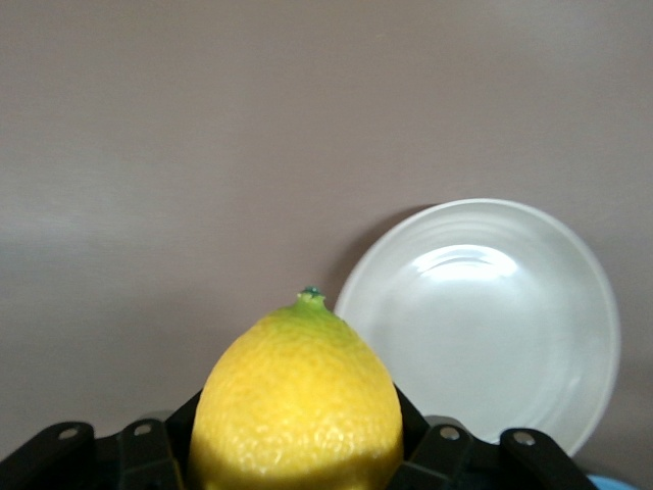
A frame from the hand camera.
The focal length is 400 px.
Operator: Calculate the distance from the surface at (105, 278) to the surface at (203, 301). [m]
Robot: 0.062 m
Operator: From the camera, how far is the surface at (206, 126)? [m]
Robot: 0.252 m
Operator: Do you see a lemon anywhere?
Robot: yep
